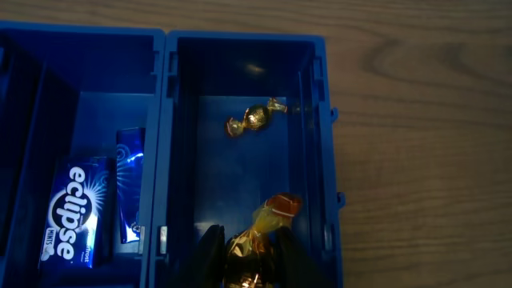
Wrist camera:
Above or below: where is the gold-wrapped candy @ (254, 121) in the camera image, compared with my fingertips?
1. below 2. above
2. above

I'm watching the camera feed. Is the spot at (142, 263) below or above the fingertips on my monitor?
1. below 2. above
1. below

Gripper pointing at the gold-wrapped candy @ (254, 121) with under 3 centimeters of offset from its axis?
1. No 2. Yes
2. Yes

